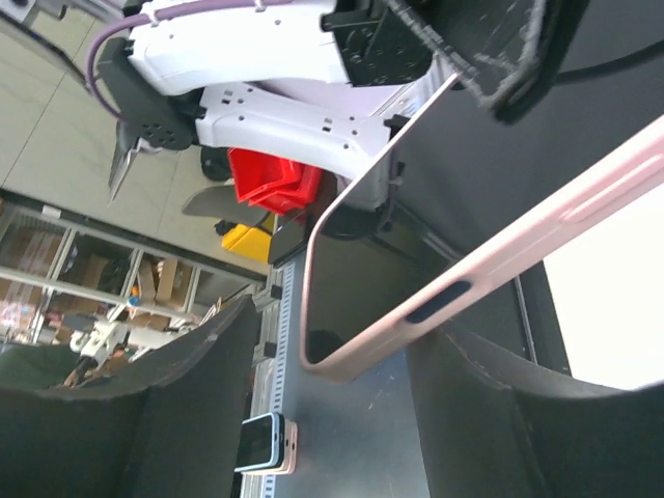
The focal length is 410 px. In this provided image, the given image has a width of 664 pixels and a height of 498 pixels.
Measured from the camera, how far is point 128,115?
361mm

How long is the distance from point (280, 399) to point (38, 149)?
246.1cm

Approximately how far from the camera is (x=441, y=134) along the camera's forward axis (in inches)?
4.87

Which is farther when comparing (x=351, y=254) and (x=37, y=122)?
(x=37, y=122)

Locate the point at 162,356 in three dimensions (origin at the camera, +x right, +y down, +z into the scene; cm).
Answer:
(-3.8, 2.3, 8.9)

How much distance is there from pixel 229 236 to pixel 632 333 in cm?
270.6

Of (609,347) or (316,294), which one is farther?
(609,347)

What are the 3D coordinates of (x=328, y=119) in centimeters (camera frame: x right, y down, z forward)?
(-0.5, -13.7, 41.3)

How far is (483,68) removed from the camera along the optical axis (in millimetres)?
104

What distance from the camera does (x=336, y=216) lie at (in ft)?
0.520

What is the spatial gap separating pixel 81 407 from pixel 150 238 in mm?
2847

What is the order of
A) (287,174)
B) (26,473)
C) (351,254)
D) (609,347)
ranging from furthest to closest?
(287,174)
(609,347)
(351,254)
(26,473)

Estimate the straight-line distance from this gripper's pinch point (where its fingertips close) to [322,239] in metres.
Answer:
0.025

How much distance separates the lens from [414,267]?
98 millimetres

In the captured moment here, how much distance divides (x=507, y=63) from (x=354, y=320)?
0.074 meters

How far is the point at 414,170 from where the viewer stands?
12.7 centimetres

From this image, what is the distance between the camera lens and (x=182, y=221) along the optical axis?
2784mm

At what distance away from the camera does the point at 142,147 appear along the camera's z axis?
2.114ft

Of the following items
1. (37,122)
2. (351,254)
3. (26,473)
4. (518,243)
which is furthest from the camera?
(37,122)

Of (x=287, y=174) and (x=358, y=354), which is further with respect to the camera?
(x=287, y=174)

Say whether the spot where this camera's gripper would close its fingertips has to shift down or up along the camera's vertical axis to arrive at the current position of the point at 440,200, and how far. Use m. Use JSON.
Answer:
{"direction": "up", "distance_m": 0.031}

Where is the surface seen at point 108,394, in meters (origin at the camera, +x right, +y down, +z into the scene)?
(-0.034, 0.021, 0.061)

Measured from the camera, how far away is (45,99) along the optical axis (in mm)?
2461

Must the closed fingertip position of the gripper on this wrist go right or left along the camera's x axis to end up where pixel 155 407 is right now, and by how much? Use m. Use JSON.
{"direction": "left", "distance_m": 0.027}

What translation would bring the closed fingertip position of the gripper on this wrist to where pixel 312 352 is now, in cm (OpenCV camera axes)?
(-0.5, 1.1, -3.2)

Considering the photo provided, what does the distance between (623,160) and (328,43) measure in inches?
9.79

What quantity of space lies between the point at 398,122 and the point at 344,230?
318 millimetres
